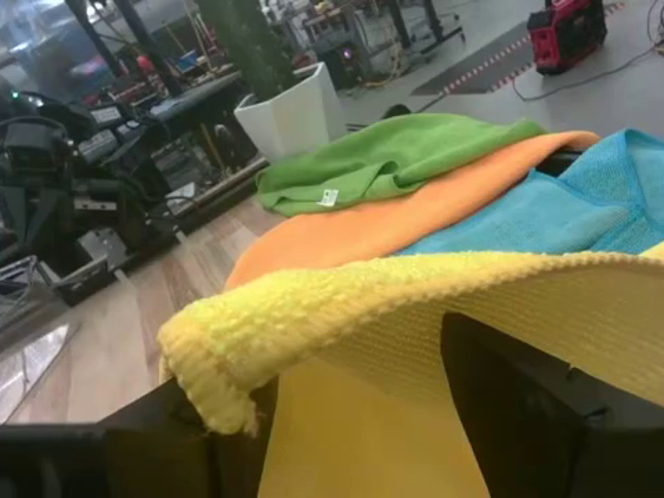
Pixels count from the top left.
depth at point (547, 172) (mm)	419
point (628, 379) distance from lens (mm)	113
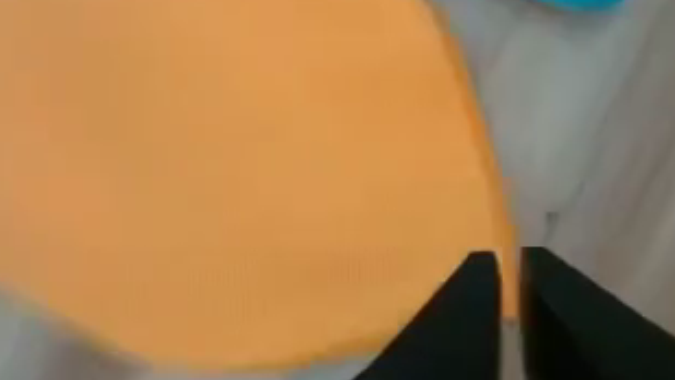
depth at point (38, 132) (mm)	259
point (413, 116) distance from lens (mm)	230
